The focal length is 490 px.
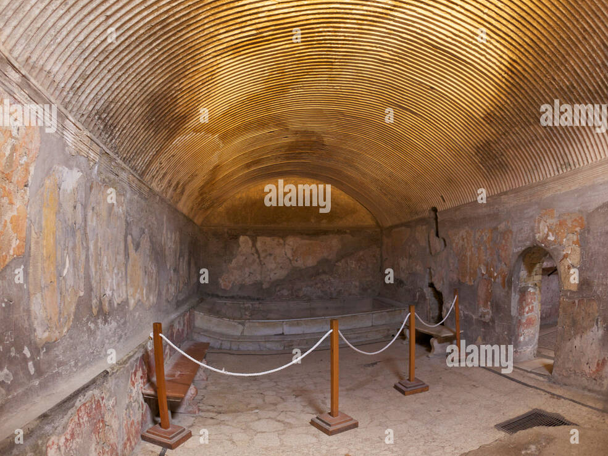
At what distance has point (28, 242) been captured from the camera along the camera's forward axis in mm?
3719

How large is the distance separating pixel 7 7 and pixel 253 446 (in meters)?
4.72

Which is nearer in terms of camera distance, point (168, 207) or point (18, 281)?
point (18, 281)

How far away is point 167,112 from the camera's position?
6.32 m

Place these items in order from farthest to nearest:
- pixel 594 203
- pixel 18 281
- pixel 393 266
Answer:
pixel 393 266 → pixel 594 203 → pixel 18 281

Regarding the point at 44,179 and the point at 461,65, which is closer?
the point at 44,179

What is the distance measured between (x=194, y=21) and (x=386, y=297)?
461 inches

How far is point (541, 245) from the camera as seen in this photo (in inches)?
310

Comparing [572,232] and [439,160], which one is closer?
[572,232]

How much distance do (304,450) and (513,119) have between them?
5.37 meters

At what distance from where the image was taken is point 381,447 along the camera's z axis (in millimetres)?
5353

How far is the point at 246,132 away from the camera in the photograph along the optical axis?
9172 mm

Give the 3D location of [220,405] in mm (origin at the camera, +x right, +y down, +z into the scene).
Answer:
(-1191, 2529, 6999)

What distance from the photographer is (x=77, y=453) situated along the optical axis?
3914mm

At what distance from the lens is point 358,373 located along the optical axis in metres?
8.50

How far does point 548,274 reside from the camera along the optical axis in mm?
11915

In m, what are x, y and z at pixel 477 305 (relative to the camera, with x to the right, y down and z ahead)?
(3.46, 1.54, 9.84)

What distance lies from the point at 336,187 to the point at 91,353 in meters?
11.4

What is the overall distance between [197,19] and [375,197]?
9.74 m

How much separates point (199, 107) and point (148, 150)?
0.93 metres

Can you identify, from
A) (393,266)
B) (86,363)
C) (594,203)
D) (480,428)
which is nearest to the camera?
(86,363)

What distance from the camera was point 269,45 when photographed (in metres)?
5.96

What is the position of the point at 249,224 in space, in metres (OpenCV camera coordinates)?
(-1.74, -0.10, 15.63)
